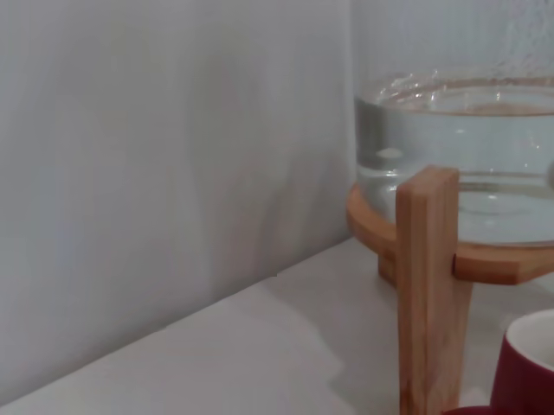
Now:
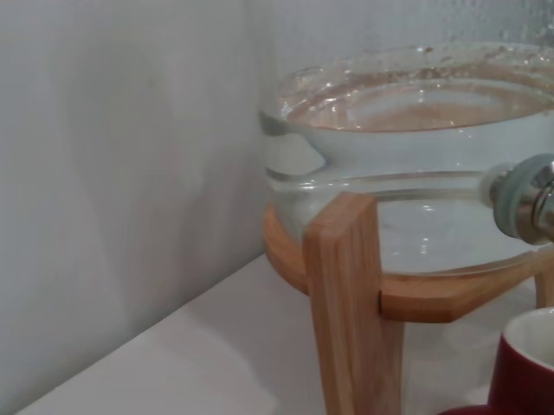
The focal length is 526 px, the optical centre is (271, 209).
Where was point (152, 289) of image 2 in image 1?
[234, 263]
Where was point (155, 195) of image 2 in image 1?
[246, 179]
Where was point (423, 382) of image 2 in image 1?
[481, 361]
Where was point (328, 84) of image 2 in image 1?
[416, 84]
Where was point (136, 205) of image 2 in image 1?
[230, 186]
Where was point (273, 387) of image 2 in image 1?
[341, 352]
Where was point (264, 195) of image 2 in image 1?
[337, 193]
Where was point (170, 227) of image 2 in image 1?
[255, 210]
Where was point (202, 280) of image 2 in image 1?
[276, 262]
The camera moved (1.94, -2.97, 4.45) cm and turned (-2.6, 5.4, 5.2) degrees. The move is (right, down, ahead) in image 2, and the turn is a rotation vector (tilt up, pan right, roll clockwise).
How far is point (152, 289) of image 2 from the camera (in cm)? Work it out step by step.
Match in image 1: (234, 263)
Lens distortion: small
With the camera's turn undone = (234, 263) rotated by (2.6, -5.4, -5.2) degrees = (188, 245)
Parallax in y = 245 - 289 = -44 px
Pixels from centre = 245 - 209 = 36 px
Depth = (focal length * move down - pixels from centre * move ahead) / parallax = (526 * (-2.97) - 36 * 4.45) / (-44) = (-1562.22 - 160.2) / (-44) = -1722.42 / (-44) = 39.1 cm
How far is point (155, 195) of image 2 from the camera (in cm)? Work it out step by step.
Match in image 1: (246, 179)
Lens distortion: small
With the camera's turn undone = (246, 179) rotated by (2.6, -5.4, -5.2) degrees = (192, 159)
Parallax in x = 192 - 155 = 37 px
Pixels from centre = 192 - 271 = -79 px
Depth = (focal length * move right - pixels from centre * move ahead) / parallax = (526 * 1.94 - (-79) * 4.45) / 37 = (1020.44 - (-351.55)) / 37 = 1371.99 / 37 = 37.1 cm
